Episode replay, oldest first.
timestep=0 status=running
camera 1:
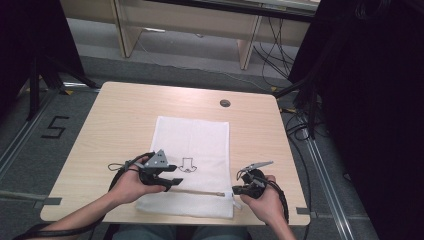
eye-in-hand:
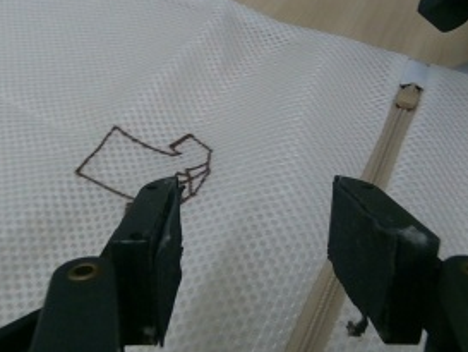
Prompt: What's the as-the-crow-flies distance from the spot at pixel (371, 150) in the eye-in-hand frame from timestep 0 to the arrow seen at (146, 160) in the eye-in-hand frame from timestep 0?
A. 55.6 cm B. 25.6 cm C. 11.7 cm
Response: C

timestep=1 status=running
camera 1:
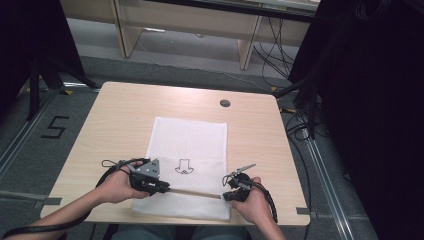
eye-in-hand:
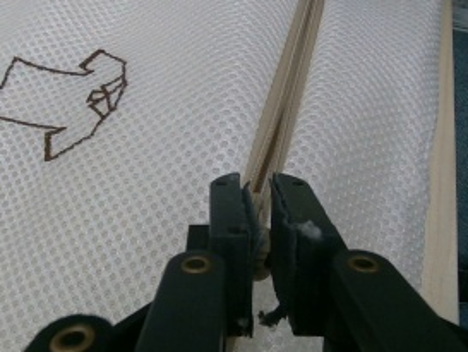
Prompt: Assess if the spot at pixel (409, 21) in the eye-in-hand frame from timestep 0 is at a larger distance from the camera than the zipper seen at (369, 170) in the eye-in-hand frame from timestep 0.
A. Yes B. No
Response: A

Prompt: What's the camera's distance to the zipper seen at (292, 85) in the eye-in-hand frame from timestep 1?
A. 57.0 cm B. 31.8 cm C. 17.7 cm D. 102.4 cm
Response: C

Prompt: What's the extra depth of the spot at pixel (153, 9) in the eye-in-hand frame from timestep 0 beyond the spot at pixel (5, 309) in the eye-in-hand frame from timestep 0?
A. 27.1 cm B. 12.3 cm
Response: B

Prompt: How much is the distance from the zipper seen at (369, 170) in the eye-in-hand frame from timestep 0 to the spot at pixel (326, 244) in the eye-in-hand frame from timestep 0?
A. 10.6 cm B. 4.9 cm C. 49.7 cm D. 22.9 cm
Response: B

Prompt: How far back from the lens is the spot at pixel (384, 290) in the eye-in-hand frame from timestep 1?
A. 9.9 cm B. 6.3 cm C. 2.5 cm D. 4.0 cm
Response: B

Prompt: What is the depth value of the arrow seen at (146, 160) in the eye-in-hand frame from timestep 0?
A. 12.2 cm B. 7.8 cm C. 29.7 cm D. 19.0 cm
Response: D

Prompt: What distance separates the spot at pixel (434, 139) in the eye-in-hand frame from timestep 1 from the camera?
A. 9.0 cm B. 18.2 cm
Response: B

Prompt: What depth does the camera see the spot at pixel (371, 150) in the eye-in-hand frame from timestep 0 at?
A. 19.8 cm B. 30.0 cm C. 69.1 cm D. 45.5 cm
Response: A

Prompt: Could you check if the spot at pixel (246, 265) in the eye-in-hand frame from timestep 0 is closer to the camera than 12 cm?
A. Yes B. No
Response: B

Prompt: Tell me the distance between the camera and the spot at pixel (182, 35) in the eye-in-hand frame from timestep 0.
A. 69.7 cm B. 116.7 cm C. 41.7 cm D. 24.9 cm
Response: D

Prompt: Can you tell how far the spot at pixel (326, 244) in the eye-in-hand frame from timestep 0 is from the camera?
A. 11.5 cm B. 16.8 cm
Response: B

